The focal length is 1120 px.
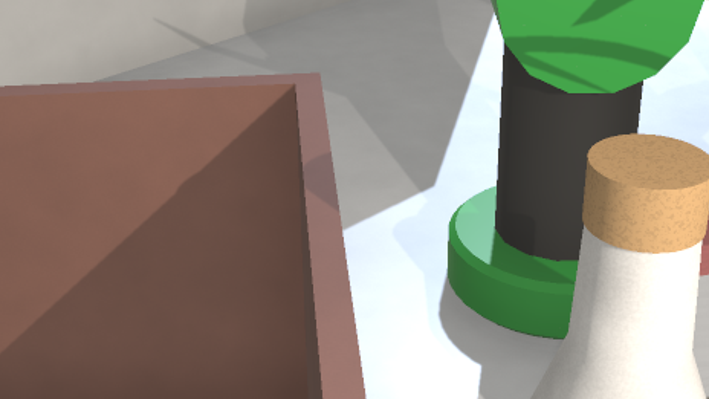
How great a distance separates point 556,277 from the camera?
586mm

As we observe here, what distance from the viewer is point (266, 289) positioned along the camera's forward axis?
519 millimetres

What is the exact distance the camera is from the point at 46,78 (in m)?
0.888

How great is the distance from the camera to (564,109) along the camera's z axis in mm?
558

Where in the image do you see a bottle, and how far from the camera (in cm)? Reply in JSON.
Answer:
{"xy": [625, 372], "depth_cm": 28.0}

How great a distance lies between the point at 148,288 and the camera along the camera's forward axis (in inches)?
20.23
